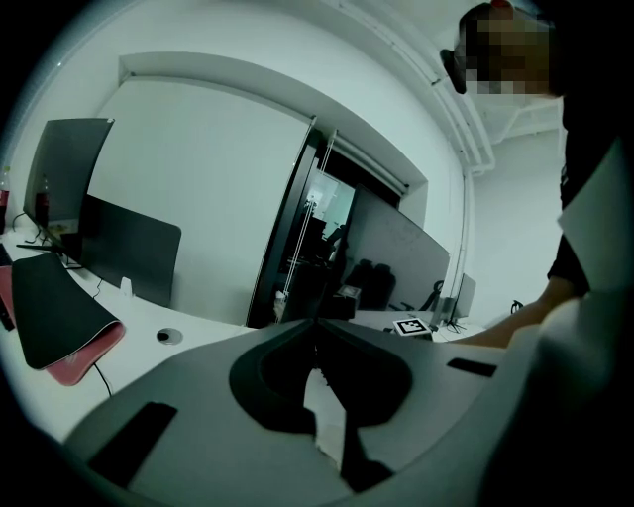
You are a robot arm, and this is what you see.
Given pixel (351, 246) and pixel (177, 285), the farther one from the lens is pixel (177, 285).
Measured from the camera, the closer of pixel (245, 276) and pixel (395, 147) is pixel (245, 276).
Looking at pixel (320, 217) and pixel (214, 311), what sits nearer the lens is pixel (214, 311).
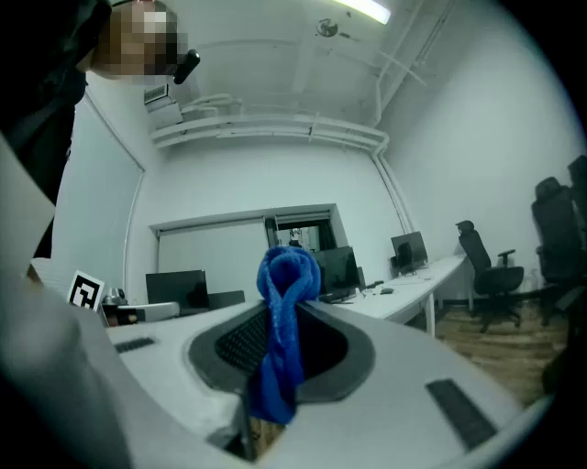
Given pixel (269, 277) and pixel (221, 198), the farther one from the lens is pixel (221, 198).
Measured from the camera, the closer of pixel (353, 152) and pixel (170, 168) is pixel (170, 168).
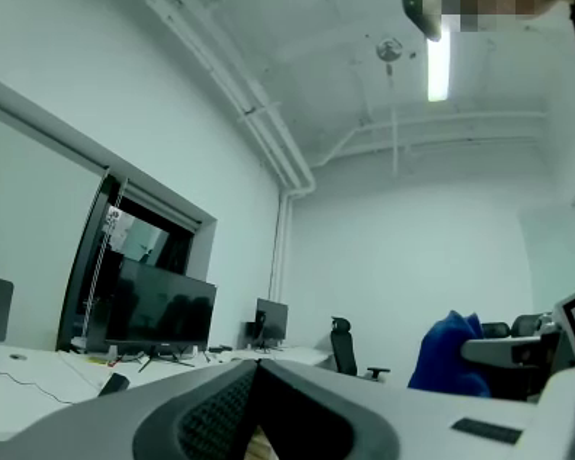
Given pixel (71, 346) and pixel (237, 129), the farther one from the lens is pixel (237, 129).
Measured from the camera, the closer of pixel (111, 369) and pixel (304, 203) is pixel (111, 369).
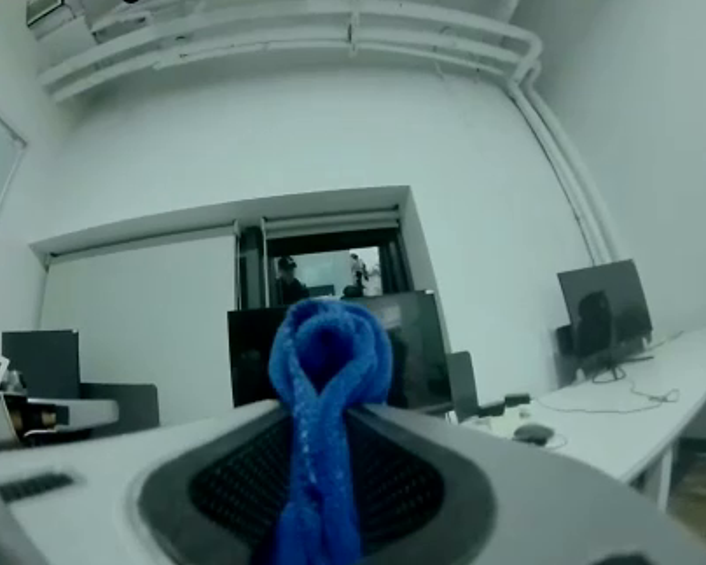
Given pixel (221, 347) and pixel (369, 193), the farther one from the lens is pixel (369, 193).
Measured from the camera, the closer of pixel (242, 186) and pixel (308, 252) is pixel (242, 186).
